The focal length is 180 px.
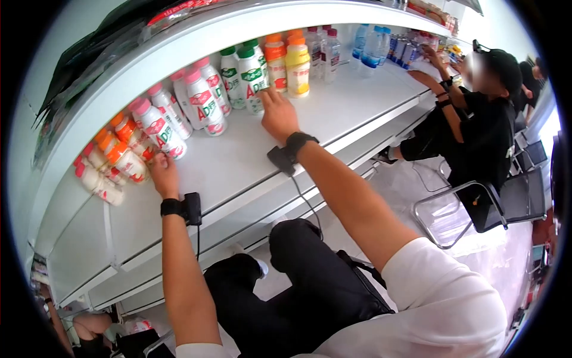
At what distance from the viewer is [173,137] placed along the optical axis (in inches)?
15.34

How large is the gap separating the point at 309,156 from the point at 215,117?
0.250m

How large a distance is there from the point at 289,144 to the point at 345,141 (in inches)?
8.05

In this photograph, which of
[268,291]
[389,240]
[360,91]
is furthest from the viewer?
[268,291]

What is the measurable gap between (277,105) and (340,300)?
1.670ft

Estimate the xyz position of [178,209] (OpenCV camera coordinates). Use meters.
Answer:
(-0.225, 0.070, 0.331)

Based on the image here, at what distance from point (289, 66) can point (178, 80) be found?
0.294 metres

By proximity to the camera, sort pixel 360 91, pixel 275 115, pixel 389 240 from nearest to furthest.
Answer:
pixel 389 240, pixel 275 115, pixel 360 91

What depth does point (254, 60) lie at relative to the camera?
36.6 centimetres

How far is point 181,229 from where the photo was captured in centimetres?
30.9

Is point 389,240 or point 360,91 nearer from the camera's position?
point 389,240

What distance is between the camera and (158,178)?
0.360m

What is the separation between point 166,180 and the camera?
35.6 cm

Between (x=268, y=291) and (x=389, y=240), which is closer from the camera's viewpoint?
(x=389, y=240)

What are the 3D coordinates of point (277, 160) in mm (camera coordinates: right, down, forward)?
(-20, -33, 394)

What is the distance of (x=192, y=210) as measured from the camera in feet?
1.111

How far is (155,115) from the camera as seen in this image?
321 millimetres

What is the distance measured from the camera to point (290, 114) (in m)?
0.403

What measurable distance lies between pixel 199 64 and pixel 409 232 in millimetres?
532

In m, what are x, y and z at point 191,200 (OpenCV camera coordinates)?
(-0.198, 0.050, 0.345)

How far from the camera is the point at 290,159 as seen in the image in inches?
15.06

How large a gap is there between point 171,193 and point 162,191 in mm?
28
